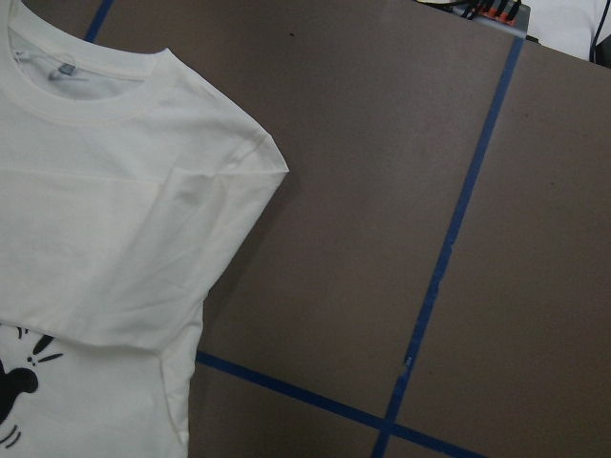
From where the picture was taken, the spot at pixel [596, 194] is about 16.7 inches away.
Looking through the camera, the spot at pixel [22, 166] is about 16.3 inches away.
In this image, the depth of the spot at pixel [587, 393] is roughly 15.6 inches.
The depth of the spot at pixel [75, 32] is 17.1 inches.
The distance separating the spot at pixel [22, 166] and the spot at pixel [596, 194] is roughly 21.5 inches.
